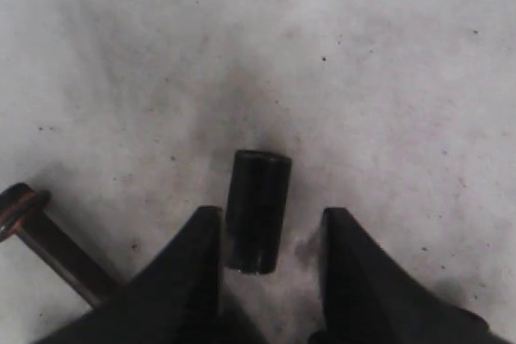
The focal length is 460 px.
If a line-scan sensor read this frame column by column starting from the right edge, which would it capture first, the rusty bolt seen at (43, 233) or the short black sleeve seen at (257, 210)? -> the short black sleeve
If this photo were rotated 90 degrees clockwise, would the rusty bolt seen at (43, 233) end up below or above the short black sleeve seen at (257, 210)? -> above
